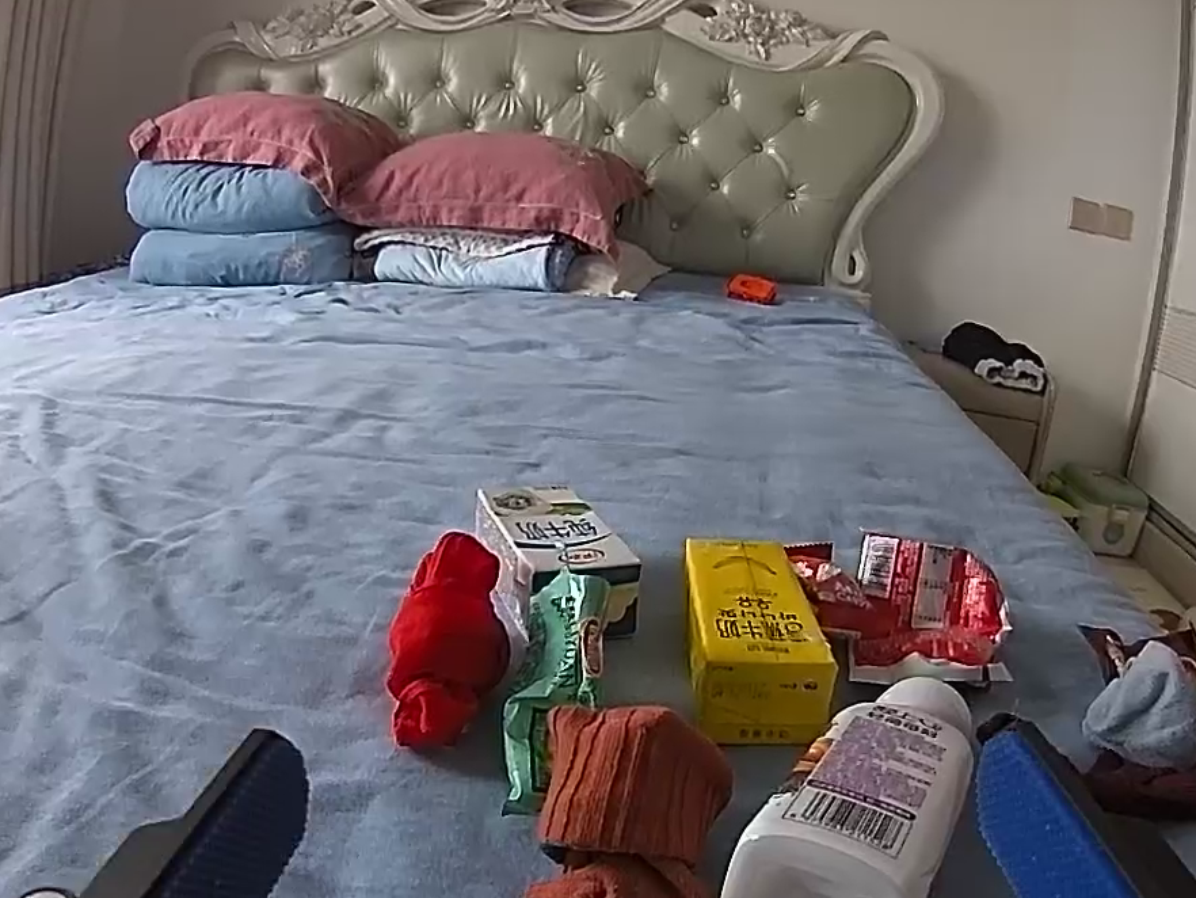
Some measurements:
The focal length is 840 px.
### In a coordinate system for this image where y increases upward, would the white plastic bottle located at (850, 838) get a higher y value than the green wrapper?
No.

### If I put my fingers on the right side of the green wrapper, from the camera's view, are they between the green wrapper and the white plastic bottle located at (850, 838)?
Yes.

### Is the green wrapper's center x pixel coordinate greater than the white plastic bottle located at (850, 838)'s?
No.

